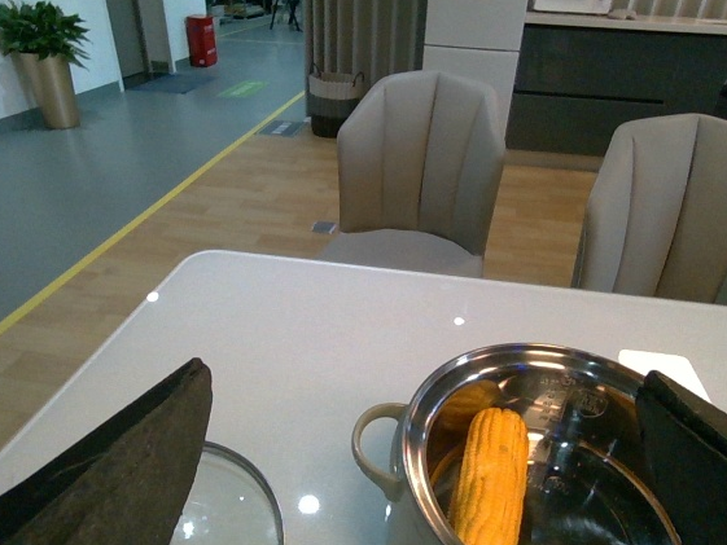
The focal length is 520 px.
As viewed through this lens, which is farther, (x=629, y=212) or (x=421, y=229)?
(x=421, y=229)

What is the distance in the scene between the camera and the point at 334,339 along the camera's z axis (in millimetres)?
685

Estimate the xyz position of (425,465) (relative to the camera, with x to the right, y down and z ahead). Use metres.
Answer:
(0.042, 0.130, 0.348)

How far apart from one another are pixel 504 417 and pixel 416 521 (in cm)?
13.3

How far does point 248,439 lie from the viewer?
0.535 meters

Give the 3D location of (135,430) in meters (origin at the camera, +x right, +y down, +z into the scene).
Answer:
(-0.034, 0.023, 0.077)

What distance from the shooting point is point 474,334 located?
694mm

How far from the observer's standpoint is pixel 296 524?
450 millimetres

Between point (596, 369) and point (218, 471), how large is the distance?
358 millimetres

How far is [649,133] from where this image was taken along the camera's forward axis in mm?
1074

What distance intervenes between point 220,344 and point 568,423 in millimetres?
431

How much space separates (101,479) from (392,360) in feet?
1.938

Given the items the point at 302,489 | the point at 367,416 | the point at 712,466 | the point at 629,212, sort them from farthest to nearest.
the point at 629,212 → the point at 302,489 → the point at 367,416 → the point at 712,466

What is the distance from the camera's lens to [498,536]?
341 mm

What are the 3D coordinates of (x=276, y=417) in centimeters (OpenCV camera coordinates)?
(-9.4, 15.7, 56.3)

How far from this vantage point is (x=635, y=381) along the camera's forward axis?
41.8 cm

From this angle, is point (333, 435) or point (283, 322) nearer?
point (333, 435)

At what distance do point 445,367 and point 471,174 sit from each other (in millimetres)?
1034

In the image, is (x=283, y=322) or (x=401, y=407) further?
(x=283, y=322)

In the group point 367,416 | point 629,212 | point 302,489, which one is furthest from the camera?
point 629,212

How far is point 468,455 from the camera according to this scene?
403mm

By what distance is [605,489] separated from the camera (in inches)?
16.35

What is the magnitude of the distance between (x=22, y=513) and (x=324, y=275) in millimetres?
762
